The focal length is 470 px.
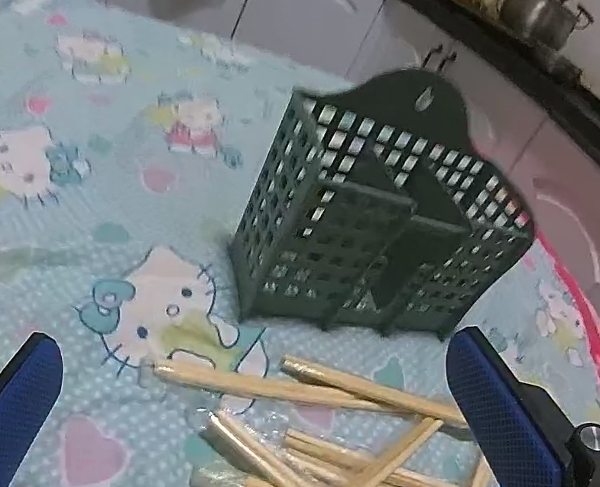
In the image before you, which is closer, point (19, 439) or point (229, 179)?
point (19, 439)

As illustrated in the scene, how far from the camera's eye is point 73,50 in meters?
0.437

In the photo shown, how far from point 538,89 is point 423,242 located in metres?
0.686

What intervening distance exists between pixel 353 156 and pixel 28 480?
263 millimetres

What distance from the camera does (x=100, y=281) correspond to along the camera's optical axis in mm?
250

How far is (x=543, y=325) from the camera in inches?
17.10

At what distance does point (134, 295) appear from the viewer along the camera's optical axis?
256 millimetres

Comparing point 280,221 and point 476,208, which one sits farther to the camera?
point 476,208

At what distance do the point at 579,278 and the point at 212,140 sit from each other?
0.601 m

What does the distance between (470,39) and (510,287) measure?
75.3 cm

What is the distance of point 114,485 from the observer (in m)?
0.174

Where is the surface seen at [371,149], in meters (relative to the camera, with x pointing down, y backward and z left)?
(-0.059, -0.293, -0.046)

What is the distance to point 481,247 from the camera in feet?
0.956

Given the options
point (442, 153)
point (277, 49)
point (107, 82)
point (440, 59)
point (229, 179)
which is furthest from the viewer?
point (277, 49)

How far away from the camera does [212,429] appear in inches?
8.54

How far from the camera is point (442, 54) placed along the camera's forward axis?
42.52 inches

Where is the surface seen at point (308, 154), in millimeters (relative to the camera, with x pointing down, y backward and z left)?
(-45, -235, -5)

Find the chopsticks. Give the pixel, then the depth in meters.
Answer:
(371,482), 0.215 meters
